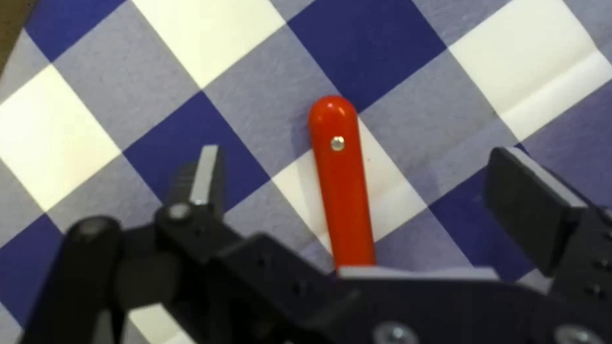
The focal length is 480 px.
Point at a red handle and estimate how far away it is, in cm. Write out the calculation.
Position in the image: (333, 120)
Opposite edges: (319, 184), (365, 178)
Size in the image = sqrt((365 - 319)**2 + (184 - 178)**2) = 46 px
Actual size ~ 1.6 cm
Depth = focal length * actual size / size in the image = 480 * 1.6 / 46 = 16.7 cm
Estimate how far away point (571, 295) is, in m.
0.08
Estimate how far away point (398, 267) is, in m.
0.18
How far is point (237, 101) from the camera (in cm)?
18.0
